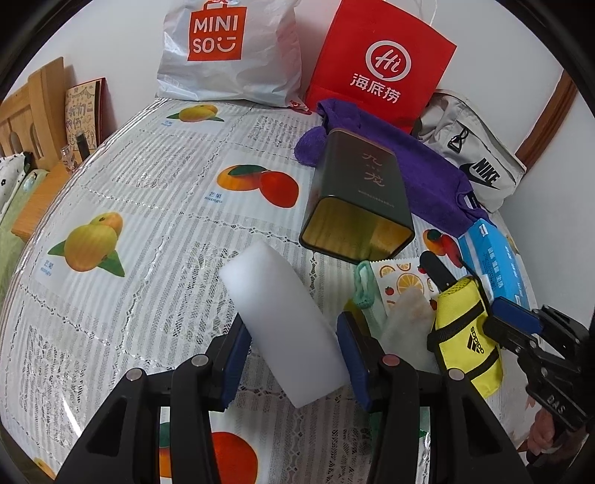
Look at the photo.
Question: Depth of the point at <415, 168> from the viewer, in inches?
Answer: The depth is 13.8 in.

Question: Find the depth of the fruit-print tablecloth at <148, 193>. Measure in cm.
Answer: The depth is 17.7 cm.

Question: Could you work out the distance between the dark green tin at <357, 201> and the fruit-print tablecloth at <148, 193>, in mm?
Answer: About 182 mm.

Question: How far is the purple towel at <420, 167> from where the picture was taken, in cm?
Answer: I'd say 36.0 cm.

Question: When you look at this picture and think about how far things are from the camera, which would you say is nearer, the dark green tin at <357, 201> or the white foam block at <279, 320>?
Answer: I'd say the white foam block.

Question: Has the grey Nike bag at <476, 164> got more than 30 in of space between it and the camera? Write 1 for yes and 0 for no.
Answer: 0

